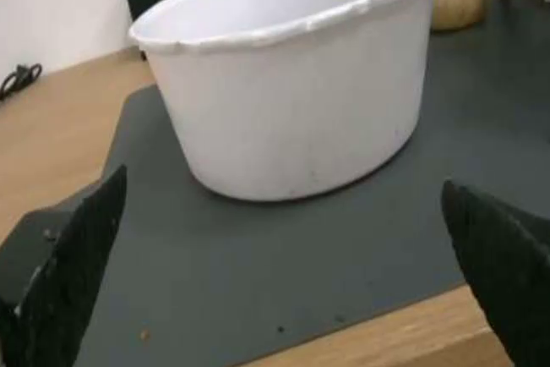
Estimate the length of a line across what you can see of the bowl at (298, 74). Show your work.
Physical size ≈ 16.8 cm
Edge pixels: (170, 117), (428, 31)
Apparent size = √((428 − 170)² + (117 − 31)²) = 272 px
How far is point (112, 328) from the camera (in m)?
0.23
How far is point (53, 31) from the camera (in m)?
0.74
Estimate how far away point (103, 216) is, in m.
0.11
